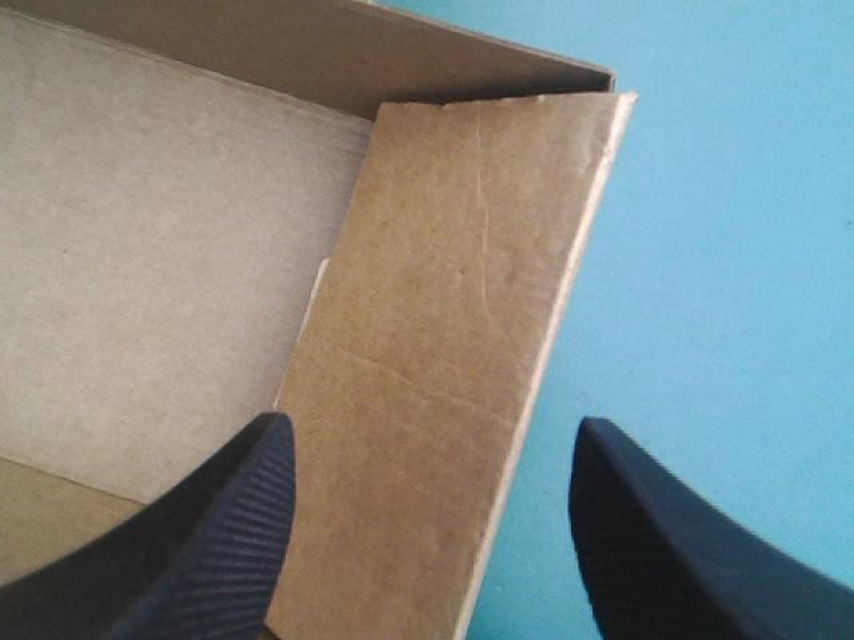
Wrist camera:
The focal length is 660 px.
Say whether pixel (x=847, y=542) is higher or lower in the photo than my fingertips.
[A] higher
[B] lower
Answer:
[B]
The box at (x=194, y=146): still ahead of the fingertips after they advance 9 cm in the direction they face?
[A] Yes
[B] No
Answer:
[A]
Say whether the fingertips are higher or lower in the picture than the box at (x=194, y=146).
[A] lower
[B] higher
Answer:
[A]
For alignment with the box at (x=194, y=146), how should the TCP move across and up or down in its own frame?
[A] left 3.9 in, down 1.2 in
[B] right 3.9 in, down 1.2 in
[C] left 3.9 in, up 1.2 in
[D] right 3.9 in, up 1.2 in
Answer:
[C]
